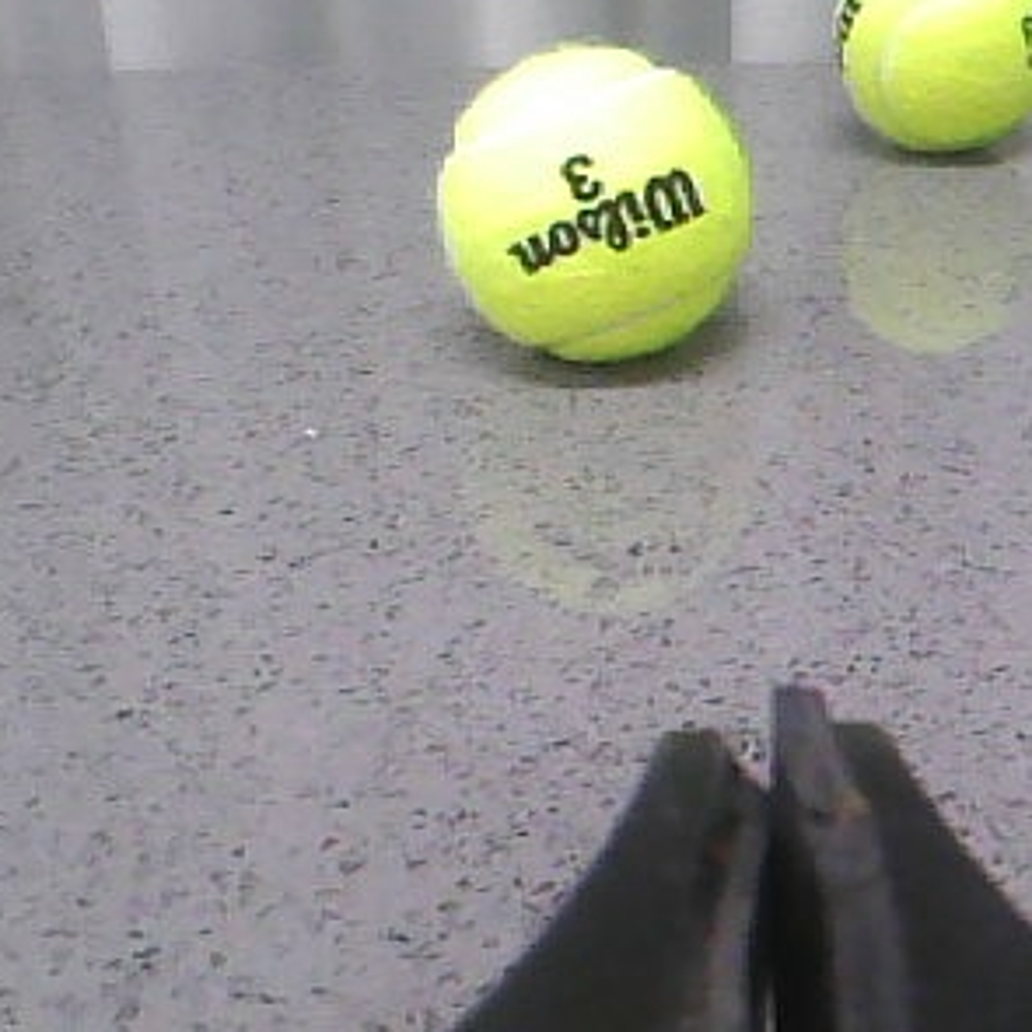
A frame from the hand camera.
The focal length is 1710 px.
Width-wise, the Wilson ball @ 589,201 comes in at 2.7 in.
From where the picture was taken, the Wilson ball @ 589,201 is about 14.1 in away.
